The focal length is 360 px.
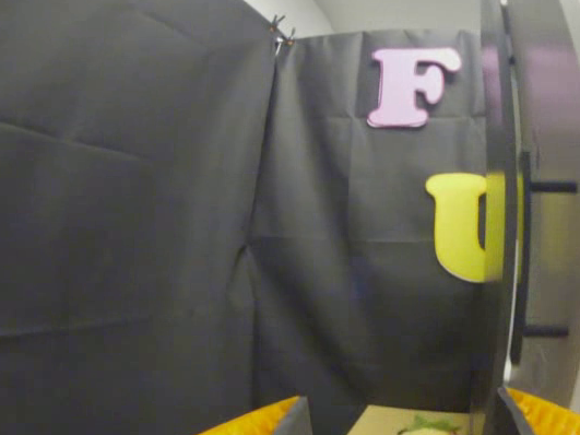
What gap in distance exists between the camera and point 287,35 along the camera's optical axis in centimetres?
143.7

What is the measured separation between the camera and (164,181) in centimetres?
86.2

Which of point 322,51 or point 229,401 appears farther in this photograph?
point 322,51

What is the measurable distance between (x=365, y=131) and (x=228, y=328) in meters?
0.832

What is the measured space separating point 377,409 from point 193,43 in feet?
4.566

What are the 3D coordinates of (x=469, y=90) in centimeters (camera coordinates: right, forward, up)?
(56.0, 97.3, 49.4)

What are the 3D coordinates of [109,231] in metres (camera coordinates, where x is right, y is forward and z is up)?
(-0.412, 0.709, -0.029)

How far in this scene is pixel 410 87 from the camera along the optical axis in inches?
42.41

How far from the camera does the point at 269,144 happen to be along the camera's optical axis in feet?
3.949

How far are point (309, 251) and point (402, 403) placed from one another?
2.129 feet

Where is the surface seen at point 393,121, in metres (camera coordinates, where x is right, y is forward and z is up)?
(0.332, 1.092, 0.368)

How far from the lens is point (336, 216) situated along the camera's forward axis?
3.656 ft

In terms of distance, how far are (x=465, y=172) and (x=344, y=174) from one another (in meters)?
0.388

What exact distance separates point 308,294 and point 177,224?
1.556ft

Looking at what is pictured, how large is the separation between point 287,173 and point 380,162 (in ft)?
1.011

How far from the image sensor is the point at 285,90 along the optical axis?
1242 mm

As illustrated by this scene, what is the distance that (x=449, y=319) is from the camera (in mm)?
896

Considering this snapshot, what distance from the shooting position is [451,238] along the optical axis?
906mm

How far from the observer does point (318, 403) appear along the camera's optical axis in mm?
1015

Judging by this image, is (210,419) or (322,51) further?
(322,51)
